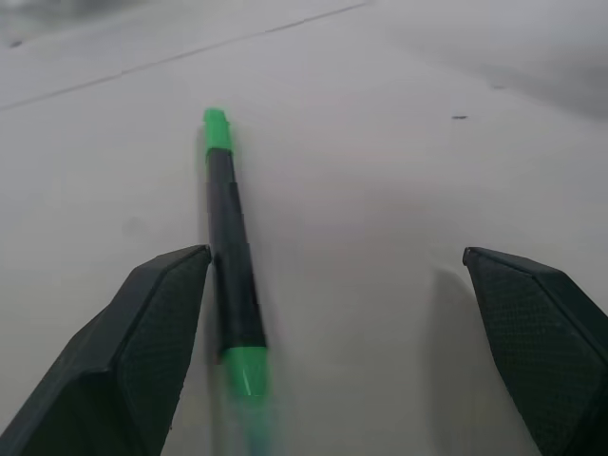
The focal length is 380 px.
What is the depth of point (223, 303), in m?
0.098
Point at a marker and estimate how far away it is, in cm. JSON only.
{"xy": [243, 358], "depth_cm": 8.8}
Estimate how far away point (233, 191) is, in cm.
12.9
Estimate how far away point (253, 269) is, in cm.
11.1
